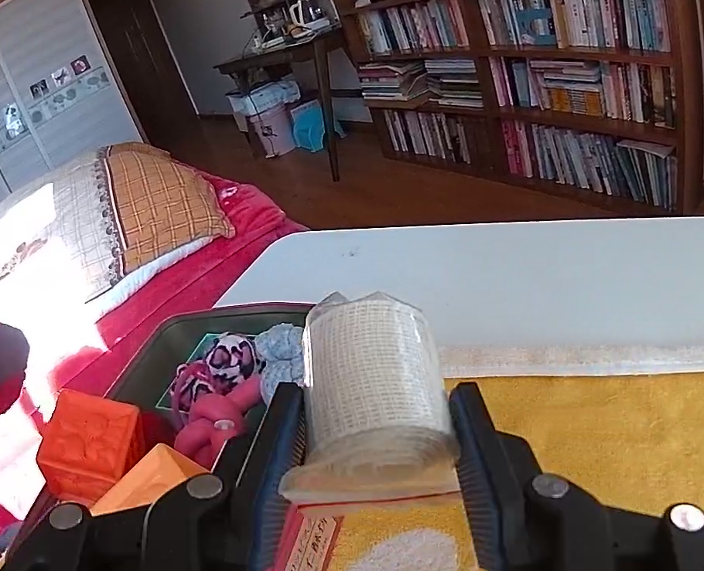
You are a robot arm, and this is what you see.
how far away is the container seen at x=230, y=317 from the camera in this shot
(Unit: m)
=> 0.36 meters
The white table seen at x=617, y=273 is how far from the camera? (Unit: m)
=> 0.34 meters
Depth estimate for the surface at x=93, y=145, please. (Unit: m)
=> 3.30 meters
What depth would a depth sensor at the camera report for the surface at x=213, y=23? (Unit: m)
=> 3.62 meters
Quick one: depth of the surface at x=49, y=232? (Unit: m)
=> 1.24 meters
Find the distance between the surface at x=354, y=106 and the camera. (Unit: m)
=> 2.77 meters
